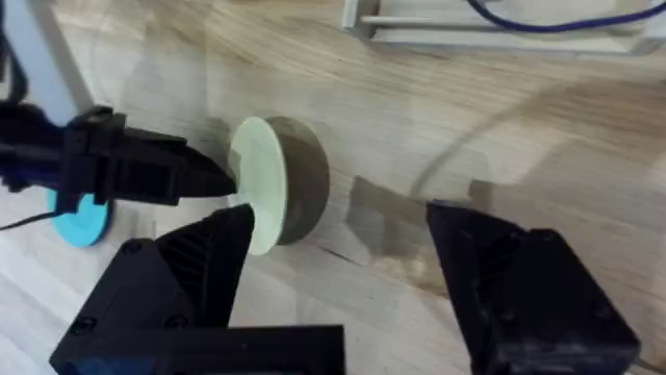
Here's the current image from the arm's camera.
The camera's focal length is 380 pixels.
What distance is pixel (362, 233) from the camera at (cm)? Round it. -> 31 centimetres
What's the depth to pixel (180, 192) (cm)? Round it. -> 30 centimetres
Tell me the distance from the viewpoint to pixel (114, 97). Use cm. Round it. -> 43 centimetres
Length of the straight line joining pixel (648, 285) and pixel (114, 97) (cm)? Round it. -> 51 centimetres
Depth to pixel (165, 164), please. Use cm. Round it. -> 29 centimetres
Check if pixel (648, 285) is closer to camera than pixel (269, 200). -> Yes
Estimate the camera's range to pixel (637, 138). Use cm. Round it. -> 23 centimetres
